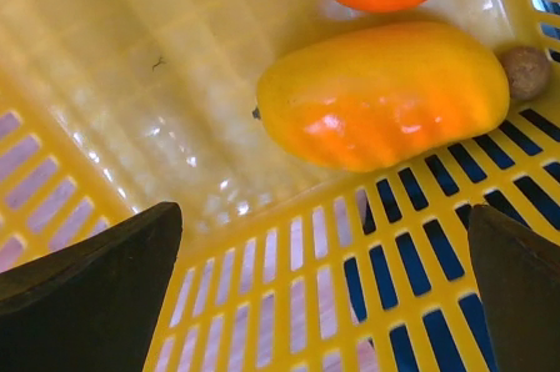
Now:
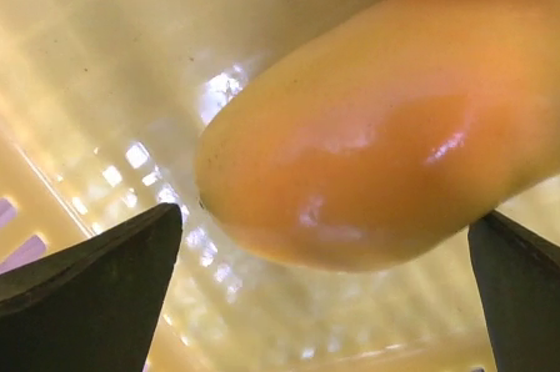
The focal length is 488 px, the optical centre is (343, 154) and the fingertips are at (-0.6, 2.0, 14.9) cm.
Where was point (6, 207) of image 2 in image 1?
[9, 115]
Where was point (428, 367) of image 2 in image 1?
[325, 197]
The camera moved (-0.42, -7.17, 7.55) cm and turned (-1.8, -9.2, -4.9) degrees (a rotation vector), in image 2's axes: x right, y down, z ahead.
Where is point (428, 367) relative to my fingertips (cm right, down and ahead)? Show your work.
Same point in image 1: (325, 197)
Lens distortion: small
With the camera's turn undone = (325, 197) rotated by (1.8, 9.2, 4.9) degrees = (401, 183)
Parallax in y = 183 - 367 = -184 px
Pixels from centre = 183 - 154 = 29 px
Depth = (focal length * move down - pixels from centre * move ahead) / parallax = (488 * (-7.17) - 29 * 7.55) / (-184) = (-3498.96 - 218.95) / (-184) = -3717.91 / (-184) = 20.2 cm
Right of the camera = (x - centre x) * depth / focal length = (428 - 343) * 20.2 / 488 = 3.5 cm
Down from the camera = (y - centre y) * depth / focal length = (367 - 154) * 20.2 / 488 = 8.8 cm
Offset = (right, down, depth) - fingertips = (3.5, 8.8, 20.2) - (-0.6, 2.0, 14.9) = (4.1, 6.8, 5.3) cm
Would the fingertips close on that exact spot? no
